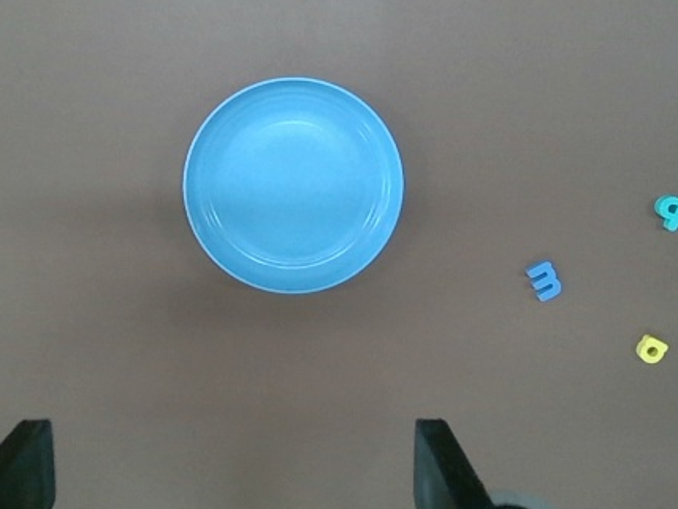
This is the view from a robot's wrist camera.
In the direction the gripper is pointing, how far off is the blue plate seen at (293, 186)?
41.1 cm.
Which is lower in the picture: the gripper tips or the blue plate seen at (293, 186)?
The gripper tips.
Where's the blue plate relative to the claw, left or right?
Right.
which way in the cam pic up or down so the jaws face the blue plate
Up.
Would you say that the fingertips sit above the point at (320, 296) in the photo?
No.
